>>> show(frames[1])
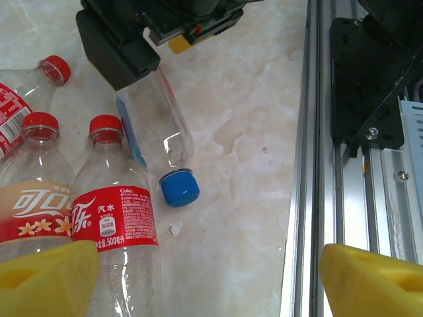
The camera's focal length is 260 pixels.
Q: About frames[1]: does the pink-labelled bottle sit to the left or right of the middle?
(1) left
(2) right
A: (1) left
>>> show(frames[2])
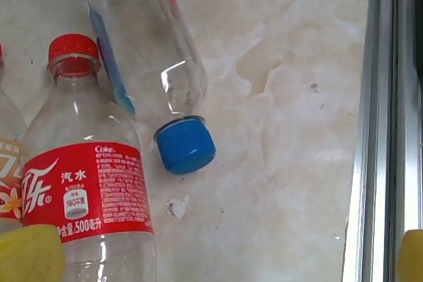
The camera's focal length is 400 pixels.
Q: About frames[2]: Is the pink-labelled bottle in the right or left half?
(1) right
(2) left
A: (2) left
